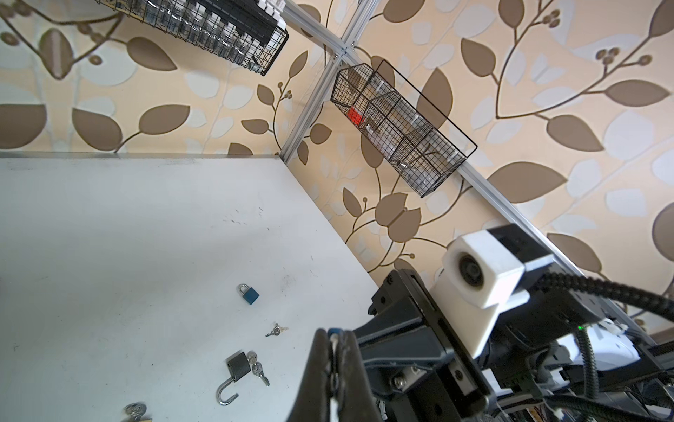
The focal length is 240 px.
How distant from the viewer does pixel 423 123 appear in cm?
64.0

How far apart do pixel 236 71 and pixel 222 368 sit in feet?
1.997

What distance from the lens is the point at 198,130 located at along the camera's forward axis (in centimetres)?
63.4

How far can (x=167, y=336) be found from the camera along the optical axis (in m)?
0.369

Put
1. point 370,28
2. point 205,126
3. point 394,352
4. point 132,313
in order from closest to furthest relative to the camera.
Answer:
point 394,352, point 132,313, point 205,126, point 370,28

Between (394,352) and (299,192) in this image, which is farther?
(299,192)

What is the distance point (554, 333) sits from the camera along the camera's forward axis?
178 millimetres

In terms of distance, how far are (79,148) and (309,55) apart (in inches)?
23.27

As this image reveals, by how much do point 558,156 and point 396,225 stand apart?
1.373ft

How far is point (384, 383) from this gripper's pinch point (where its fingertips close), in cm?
9.5

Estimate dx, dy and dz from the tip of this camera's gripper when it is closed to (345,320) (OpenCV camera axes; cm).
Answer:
(2.4, 20.7, 49.7)

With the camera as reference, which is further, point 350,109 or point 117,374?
point 350,109

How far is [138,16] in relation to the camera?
0.961 feet

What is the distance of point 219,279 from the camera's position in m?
0.474

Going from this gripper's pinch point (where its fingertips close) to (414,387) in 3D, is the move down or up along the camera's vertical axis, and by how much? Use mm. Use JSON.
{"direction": "down", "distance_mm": 67}

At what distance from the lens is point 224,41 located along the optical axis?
1.207 ft

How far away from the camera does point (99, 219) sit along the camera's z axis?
1.373 ft

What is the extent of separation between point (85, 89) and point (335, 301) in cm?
65.1

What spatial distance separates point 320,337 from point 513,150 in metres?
0.673

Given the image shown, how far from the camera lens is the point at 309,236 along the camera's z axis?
710 mm

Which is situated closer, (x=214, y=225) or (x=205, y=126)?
(x=214, y=225)

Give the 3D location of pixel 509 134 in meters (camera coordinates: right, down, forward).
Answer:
(0.420, -0.173, 0.568)

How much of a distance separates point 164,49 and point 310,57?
383 mm

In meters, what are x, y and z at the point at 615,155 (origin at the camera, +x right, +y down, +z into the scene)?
(0.572, -0.106, 0.480)

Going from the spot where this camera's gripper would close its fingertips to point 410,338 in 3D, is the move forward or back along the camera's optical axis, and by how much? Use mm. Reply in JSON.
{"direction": "forward", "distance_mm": 59}

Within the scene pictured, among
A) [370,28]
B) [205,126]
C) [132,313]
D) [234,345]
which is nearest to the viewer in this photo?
[132,313]

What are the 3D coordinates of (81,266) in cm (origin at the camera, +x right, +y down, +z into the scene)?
(-39.5, 8.0, 36.3)
